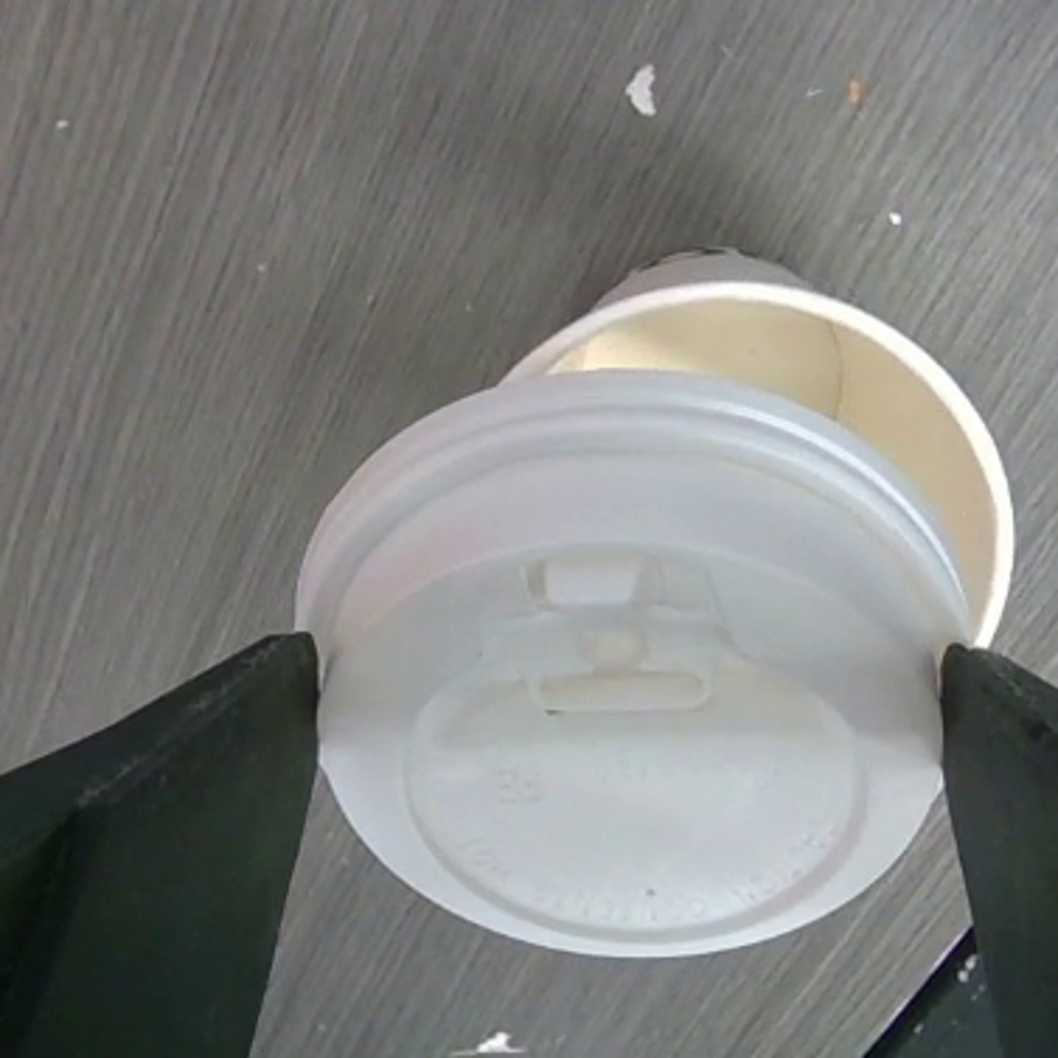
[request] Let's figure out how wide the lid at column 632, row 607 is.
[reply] About 7.0 cm.
